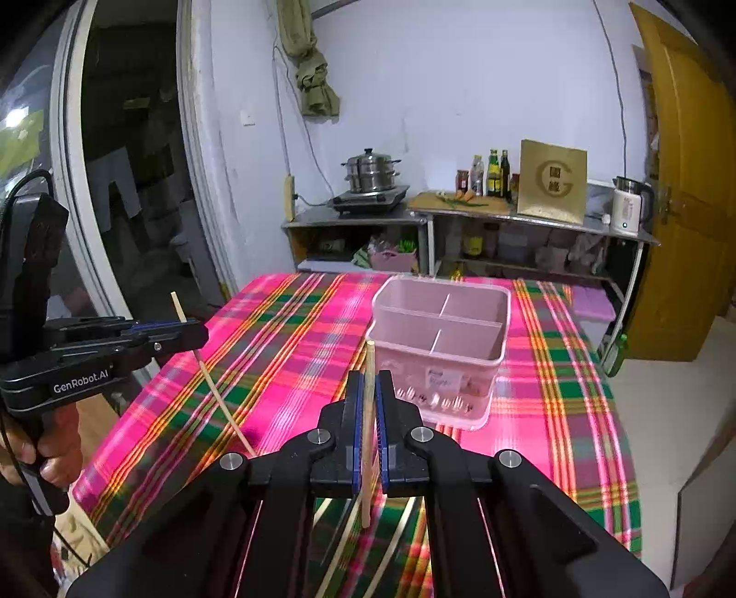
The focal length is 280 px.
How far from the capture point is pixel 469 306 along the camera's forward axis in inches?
12.82

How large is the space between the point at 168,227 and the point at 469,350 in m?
3.318

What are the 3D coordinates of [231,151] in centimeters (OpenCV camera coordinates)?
(-59.1, -69.1, 99.9)

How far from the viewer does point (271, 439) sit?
32.1cm

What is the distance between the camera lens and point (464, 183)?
4.459 feet

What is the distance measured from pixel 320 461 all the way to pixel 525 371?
15.10 inches

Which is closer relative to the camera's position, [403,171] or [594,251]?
[594,251]

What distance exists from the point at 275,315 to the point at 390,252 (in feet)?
2.633

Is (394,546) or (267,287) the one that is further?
(267,287)

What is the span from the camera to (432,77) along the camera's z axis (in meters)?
1.108

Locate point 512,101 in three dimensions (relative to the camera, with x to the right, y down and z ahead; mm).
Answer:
(757, -1074, 1023)

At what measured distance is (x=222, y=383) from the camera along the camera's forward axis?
1.364 feet

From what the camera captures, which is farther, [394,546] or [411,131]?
[411,131]

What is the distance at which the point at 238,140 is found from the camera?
1.011 m

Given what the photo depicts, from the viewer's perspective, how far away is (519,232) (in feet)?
4.207

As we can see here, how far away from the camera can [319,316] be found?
0.554 meters

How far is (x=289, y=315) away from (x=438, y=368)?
1.240ft

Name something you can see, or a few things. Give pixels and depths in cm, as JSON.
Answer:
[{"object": "pale pink utensil holder", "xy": [441, 330], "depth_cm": 30.3}, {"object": "plaid tablecloth", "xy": [285, 345], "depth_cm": 48.6}]
